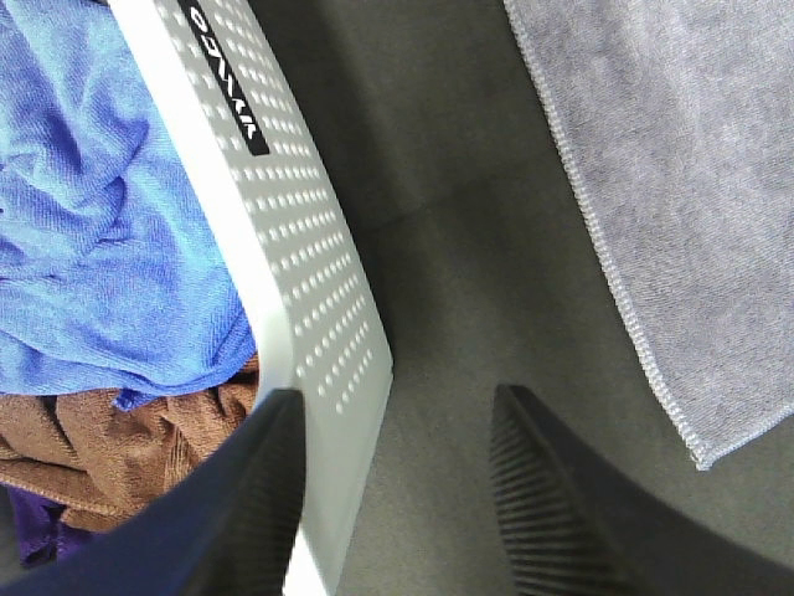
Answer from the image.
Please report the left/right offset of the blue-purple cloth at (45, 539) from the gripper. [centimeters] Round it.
18 cm to the left

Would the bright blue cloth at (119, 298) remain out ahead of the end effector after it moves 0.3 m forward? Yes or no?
No

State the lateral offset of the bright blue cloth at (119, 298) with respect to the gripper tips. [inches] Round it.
5 in to the left

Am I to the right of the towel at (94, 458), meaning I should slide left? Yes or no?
Yes

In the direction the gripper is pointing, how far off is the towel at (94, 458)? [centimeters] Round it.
Around 13 cm

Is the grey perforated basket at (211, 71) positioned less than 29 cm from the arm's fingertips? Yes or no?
Yes

